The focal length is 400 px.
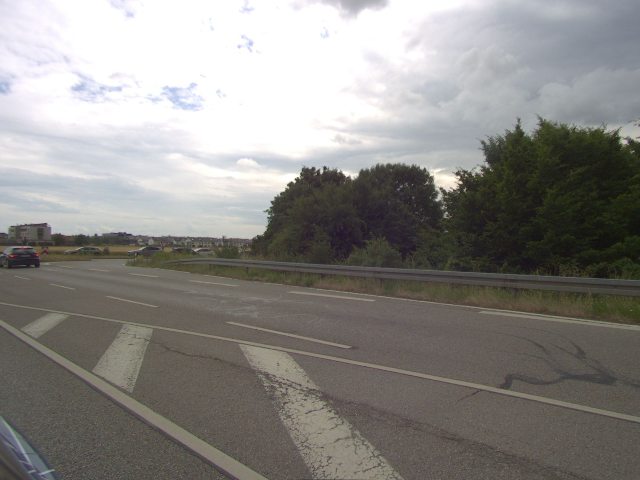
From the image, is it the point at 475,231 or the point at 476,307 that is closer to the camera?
the point at 476,307

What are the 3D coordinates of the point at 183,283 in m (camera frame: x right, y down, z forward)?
(-5.33, 1.65, 15.75)

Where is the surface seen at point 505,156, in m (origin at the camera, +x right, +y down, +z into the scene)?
(7.81, -3.43, 16.57)

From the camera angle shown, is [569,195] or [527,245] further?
[527,245]

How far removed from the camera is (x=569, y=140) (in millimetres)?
14750

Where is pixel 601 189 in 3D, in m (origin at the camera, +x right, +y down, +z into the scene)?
(10.51, -1.82, 14.61)

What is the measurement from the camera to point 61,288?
14519 millimetres

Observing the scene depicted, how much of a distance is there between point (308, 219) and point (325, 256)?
18.1ft

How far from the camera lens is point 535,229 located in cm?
1428

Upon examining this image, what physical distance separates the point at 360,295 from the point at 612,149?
11.1m

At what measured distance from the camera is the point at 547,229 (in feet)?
45.6

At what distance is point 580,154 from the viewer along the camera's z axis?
48.1ft

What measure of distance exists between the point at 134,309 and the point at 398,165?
3028 centimetres

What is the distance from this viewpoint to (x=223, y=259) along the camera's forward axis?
2404 cm

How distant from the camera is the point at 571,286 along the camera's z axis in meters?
8.22

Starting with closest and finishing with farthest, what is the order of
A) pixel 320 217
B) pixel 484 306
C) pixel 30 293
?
pixel 484 306
pixel 30 293
pixel 320 217

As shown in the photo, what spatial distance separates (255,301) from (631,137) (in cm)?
1488

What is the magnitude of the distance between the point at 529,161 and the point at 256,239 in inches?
982

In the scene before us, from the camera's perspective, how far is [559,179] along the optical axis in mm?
14942

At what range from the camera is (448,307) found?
8832mm

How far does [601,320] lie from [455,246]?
412 inches

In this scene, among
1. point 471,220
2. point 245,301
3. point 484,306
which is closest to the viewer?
point 484,306

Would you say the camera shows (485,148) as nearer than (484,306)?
No
